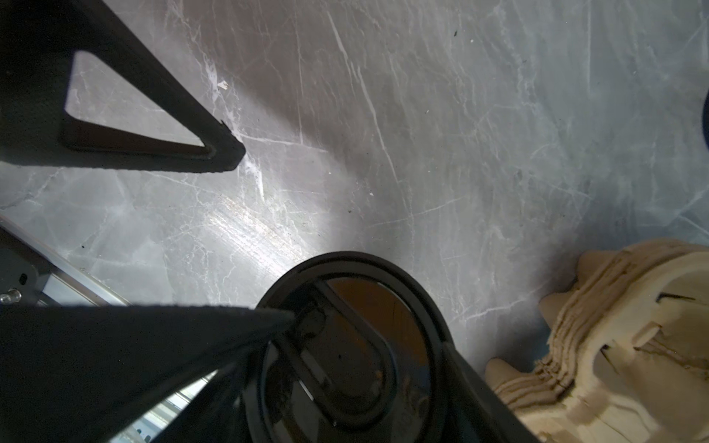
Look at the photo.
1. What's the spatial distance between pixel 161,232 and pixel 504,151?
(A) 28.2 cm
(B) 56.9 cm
A
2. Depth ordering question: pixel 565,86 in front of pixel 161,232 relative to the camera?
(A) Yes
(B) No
A
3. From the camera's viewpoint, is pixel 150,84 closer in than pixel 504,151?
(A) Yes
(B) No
A
